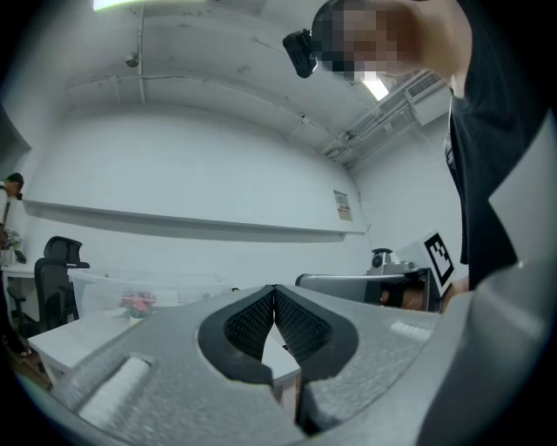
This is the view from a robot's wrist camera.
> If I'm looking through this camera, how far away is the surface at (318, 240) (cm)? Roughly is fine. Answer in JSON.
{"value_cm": 182}
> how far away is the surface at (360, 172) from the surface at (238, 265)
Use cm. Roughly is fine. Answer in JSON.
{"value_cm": 288}
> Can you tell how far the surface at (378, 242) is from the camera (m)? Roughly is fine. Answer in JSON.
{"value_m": 2.04}
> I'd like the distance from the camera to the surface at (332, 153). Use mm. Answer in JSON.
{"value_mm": 2301}
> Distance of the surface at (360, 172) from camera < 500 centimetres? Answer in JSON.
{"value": true}
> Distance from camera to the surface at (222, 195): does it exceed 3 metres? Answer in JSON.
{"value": false}
